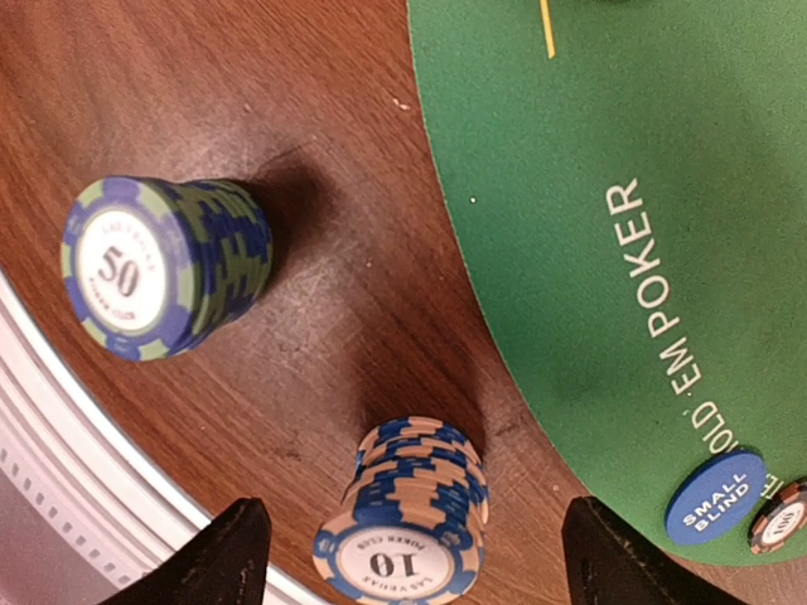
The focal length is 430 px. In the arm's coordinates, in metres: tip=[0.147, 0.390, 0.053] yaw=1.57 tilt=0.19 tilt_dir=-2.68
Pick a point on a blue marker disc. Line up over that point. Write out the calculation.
Blue marker disc: pixel (721, 492)
Where the gripper would land: (416, 528)
Gap right in the image ~ 0.117 m
Gap up in the image ~ -0.031 m (measured in the arm's xy plane; from this camera angle, the point appears above the landing spot)
Image right, in the arm's axes = (cos(yaw), sin(yaw)) = (cos(1.57), sin(1.57)) = (0.001, 1.000)
Image up, in the arm's axes = (-sin(yaw), cos(yaw)) = (-1.000, 0.001)
Move = gap right * image right + gap up * image up = 0.117 * (0.001, 1.000) + (-0.031) * (-1.000, 0.001) = (0.031, 0.117) m
Target = tip + move = (0.147, 0.390) + (0.031, 0.117) = (0.178, 0.507) m
Length of the move = sqrt(0.031**2 + 0.117**2) = 0.121 m
Lined up to begin with (within 0.02 m)? 0.121 >= 0.02, so no
